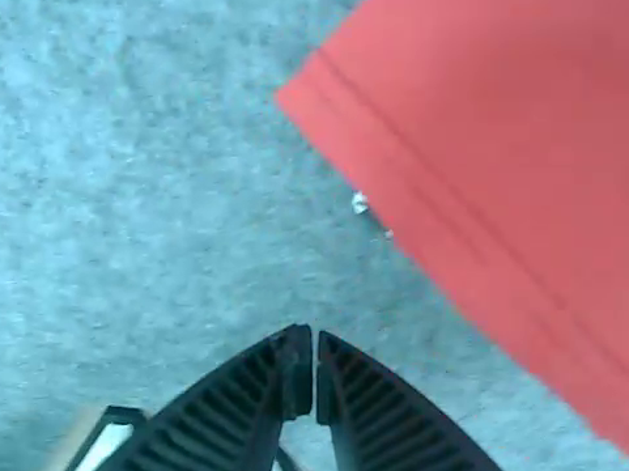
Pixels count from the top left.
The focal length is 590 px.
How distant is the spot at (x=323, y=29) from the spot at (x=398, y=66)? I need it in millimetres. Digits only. 52
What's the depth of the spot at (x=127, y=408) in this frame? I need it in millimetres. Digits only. 258
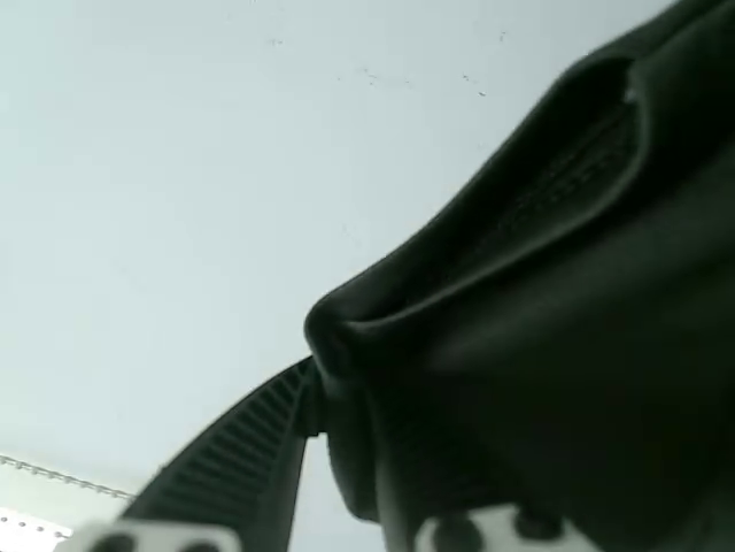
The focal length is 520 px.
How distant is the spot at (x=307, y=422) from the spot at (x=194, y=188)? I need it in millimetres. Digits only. 217
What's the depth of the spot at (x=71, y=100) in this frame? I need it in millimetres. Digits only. 281
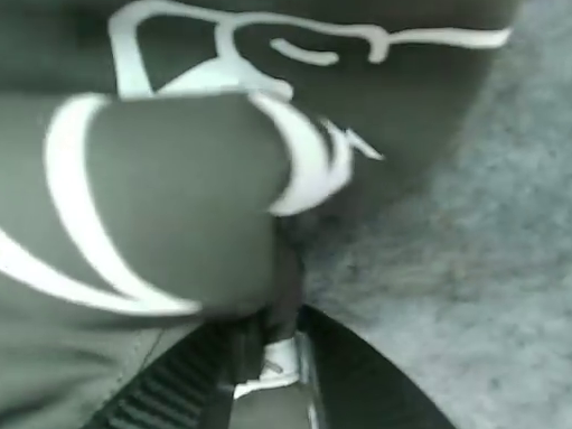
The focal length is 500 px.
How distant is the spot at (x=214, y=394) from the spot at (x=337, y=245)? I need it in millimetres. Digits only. 40
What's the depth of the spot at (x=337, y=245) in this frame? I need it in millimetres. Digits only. 109
